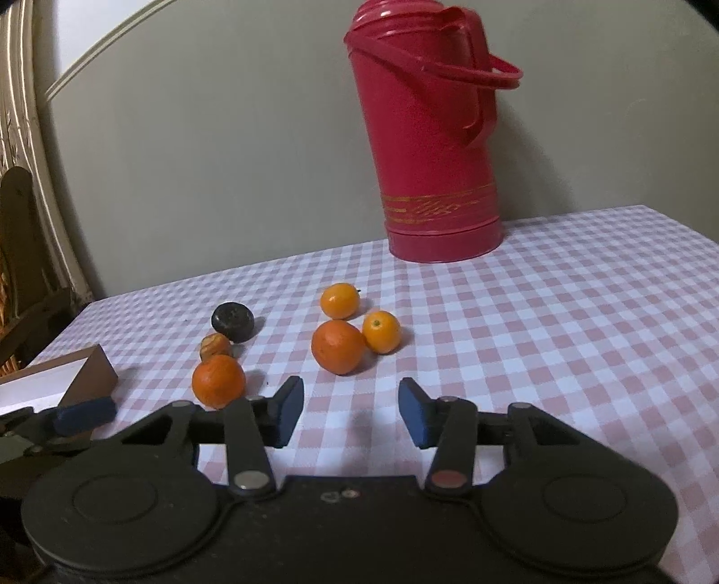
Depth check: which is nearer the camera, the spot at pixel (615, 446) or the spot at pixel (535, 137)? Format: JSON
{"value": "spot at pixel (615, 446)"}
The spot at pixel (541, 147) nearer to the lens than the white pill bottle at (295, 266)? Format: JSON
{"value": null}
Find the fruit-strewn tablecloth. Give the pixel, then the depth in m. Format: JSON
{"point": [561, 324], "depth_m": 0.219}
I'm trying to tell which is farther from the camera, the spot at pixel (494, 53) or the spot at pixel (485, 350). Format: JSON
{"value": "spot at pixel (494, 53)"}
